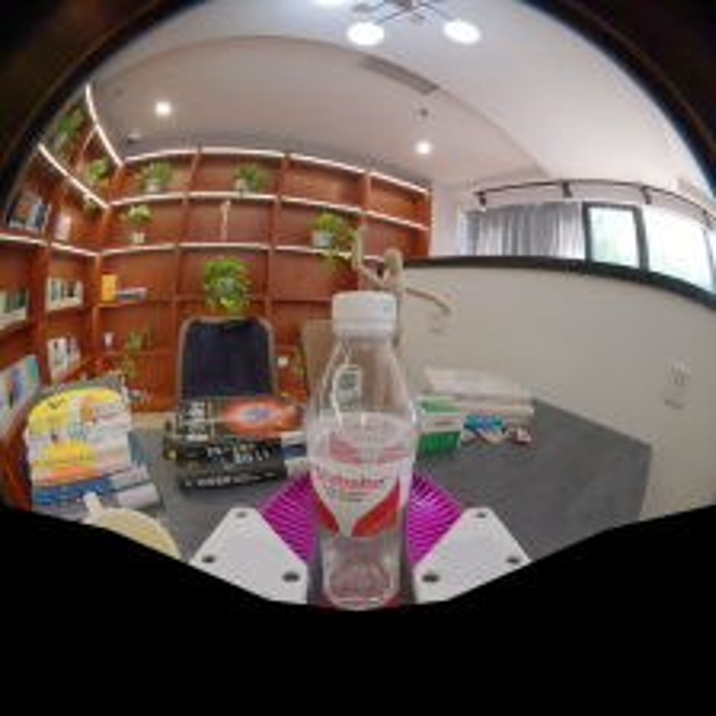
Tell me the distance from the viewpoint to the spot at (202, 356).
0.84 m
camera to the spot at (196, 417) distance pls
0.38 m
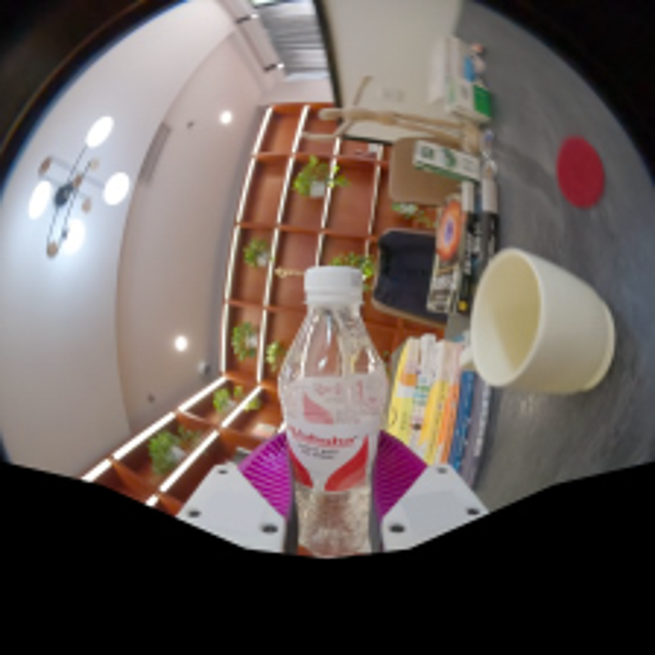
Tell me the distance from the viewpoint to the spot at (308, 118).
2.18 m
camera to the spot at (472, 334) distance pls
0.17 m
